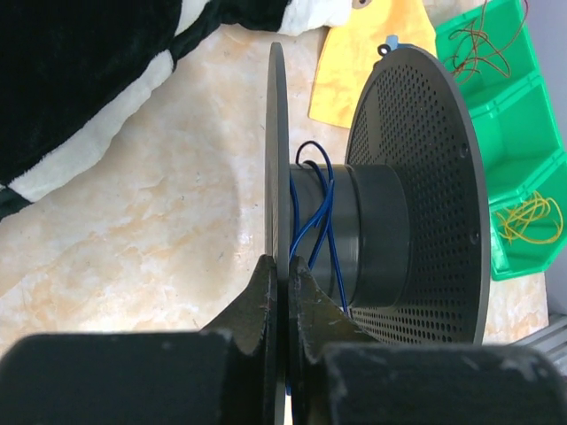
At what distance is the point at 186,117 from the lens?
377 mm

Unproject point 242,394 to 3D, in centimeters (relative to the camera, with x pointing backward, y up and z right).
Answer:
(-4.3, -2.1, -0.5)

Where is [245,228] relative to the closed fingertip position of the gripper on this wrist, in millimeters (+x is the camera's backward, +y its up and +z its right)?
(-257, 2, -41)

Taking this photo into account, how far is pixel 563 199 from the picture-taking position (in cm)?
58.2

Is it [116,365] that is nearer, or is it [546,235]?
[116,365]

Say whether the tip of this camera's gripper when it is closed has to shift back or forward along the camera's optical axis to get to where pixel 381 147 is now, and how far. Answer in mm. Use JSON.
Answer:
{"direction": "forward", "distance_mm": 55}

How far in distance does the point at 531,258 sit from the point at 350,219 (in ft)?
1.659

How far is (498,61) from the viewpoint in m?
0.542

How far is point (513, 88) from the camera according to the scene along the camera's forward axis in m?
0.503

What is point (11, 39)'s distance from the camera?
175mm

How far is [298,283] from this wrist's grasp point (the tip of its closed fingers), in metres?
0.040

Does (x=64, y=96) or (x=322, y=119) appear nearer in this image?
(x=64, y=96)

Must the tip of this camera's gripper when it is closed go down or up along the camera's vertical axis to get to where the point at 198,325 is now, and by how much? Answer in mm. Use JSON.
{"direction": "down", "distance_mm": 93}

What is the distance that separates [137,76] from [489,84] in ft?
1.685

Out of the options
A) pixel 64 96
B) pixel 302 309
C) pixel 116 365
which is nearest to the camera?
pixel 116 365

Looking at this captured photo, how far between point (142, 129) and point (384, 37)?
1.012 feet

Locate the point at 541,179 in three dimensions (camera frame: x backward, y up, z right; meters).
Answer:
(-0.529, 0.047, 0.362)

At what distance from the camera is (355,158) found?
0.243 metres

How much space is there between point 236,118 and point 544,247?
48.7 cm

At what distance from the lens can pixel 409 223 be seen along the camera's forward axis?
0.175 meters

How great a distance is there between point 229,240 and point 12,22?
0.261 metres

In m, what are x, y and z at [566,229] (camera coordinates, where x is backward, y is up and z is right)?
(-0.571, -0.026, 0.429)

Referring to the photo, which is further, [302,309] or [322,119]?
[322,119]

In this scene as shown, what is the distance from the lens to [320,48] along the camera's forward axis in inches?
17.81

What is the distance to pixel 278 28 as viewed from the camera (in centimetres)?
37.7

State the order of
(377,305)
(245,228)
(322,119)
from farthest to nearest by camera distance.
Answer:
(322,119) > (245,228) > (377,305)

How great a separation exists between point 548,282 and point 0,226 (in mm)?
871
